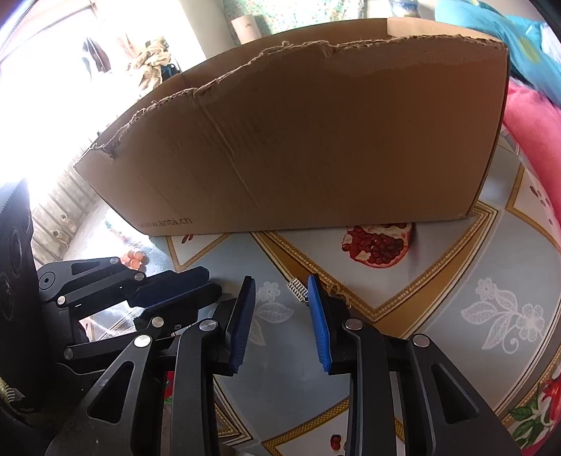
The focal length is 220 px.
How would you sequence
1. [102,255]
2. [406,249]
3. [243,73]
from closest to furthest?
[243,73] → [406,249] → [102,255]

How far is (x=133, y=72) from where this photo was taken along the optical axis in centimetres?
135.7

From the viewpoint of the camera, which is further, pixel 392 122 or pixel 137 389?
pixel 392 122

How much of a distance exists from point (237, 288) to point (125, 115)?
0.732 ft

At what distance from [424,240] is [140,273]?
0.599ft

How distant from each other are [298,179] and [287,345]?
0.293ft

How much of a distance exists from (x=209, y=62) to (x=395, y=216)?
0.974 ft

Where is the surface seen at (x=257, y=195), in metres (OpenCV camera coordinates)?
(-0.013, -0.019, 0.128)

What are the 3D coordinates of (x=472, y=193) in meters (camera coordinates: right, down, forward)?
(0.109, -0.020, 0.091)

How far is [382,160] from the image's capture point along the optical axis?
91mm

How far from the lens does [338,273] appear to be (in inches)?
5.01

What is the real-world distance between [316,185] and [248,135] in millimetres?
43

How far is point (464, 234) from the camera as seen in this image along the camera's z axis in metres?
0.105

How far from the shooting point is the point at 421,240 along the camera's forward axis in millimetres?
119

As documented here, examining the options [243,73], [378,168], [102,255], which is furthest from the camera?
[102,255]

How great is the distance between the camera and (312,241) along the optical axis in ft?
0.476

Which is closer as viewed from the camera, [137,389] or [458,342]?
[137,389]

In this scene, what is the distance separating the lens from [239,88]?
0.073 metres

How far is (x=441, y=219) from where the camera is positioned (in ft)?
0.374

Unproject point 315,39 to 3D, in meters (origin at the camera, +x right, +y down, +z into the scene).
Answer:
(0.040, -0.222, 0.191)

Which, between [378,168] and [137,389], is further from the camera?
[378,168]

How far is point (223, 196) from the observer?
0.437 feet

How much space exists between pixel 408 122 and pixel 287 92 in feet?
0.164
